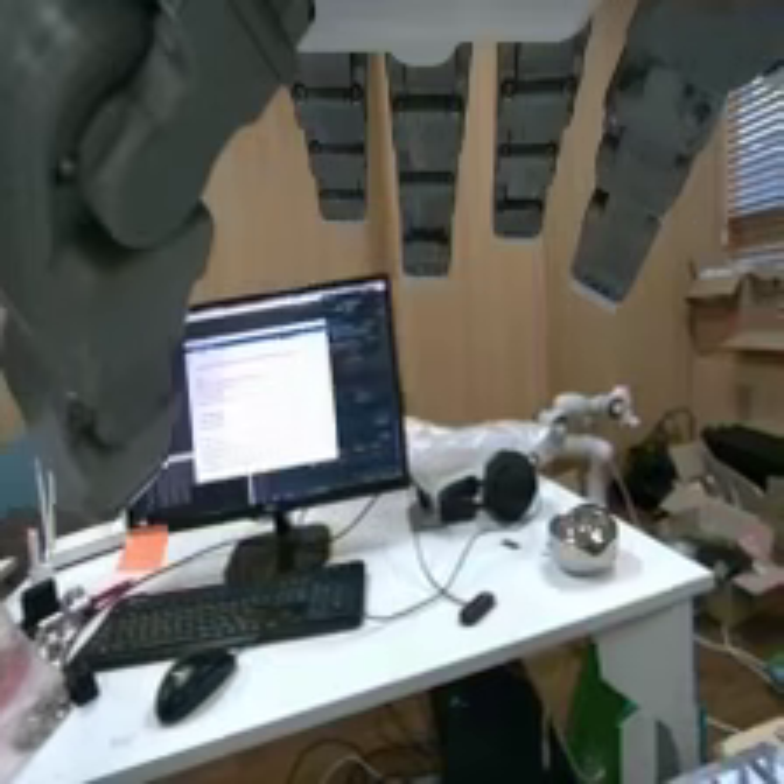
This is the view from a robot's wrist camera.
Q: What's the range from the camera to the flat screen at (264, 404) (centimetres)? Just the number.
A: 93.6
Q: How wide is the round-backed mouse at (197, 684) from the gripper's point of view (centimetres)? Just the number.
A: 6.0
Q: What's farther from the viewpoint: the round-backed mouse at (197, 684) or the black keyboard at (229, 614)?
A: black keyboard
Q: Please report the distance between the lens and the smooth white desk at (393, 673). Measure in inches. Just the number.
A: 24.5
